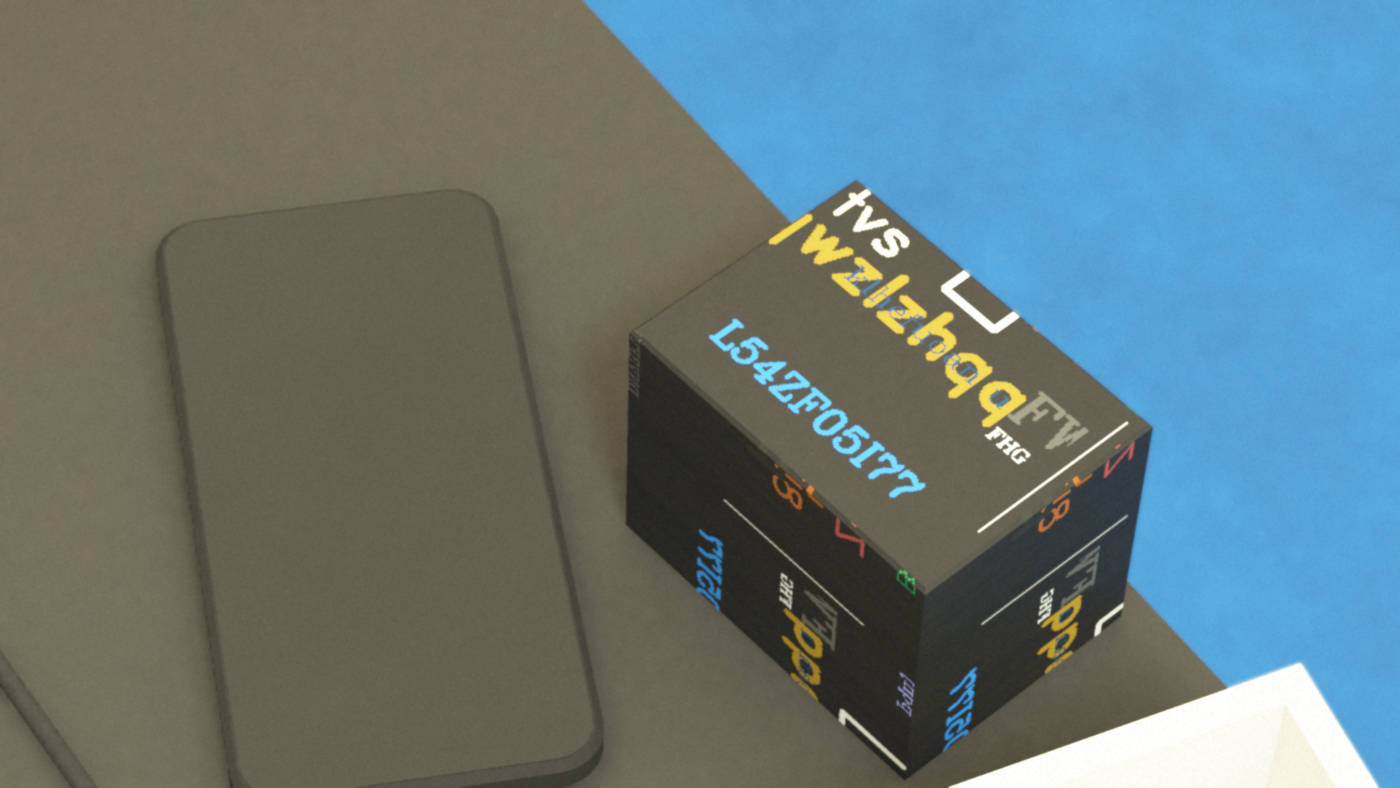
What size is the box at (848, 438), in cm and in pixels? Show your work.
Physical size ~ 10.1 cm
Opposite edges: (689, 292), (1077, 648)
Size in the image = sqrt((1077 - 689)**2 + (648 - 292)**2) = 527 px
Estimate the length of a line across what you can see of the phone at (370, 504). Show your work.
Physical size ~ 6.9 cm
Opposite edges: (194, 530), (552, 478)
Size in the image = sqrt((552 - 194)**2 + (530 - 478)**2) = 362 px
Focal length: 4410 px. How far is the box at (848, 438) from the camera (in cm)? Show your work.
Distance = focal length * physical size / size in the image = 4410 * 10.1 / 527 = 84.5 cm
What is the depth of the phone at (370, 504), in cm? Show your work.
Distance = focal length * physical size / size in the image = 4410 * 6.9 / 362 = 84.1 cm
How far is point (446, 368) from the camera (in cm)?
86.0
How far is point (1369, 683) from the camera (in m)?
1.762
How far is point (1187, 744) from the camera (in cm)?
73.2
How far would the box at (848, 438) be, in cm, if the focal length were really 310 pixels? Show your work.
Distance = focal length * physical size / size in the image = 310 * 10.1 / 527 = 5.9 cm
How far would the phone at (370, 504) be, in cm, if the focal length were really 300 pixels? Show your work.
Distance = focal length * physical size / size in the image = 300 * 6.9 / 362 = 5.7 cm
